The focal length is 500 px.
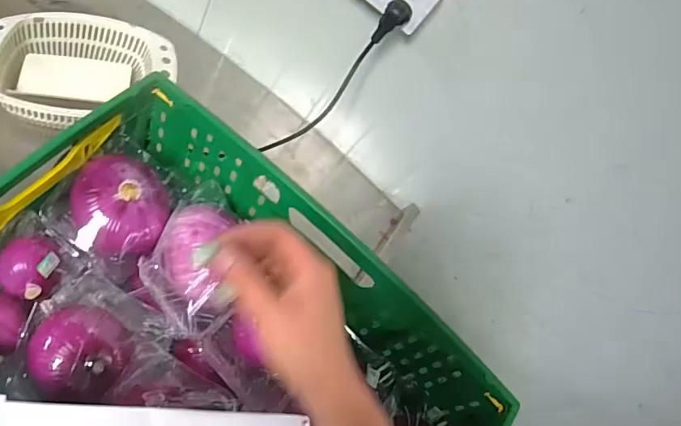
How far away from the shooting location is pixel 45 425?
28.0 cm

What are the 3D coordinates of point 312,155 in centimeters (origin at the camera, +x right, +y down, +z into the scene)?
(-5.0, -10.6, 92.5)

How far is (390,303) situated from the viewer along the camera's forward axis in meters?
0.59

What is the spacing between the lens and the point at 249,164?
1.898ft

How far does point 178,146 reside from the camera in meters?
0.63

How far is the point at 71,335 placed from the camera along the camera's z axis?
416 mm

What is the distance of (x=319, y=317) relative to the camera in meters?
0.33

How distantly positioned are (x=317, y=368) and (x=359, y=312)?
0.31 meters

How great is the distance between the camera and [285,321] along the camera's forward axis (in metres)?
0.33

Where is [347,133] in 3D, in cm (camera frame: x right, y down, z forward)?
(1.8, -14.5, 91.0)

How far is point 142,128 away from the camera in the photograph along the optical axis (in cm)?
61.6

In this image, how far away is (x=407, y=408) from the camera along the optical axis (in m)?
0.58

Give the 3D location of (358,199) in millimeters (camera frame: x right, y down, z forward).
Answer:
(33, -26, 933)
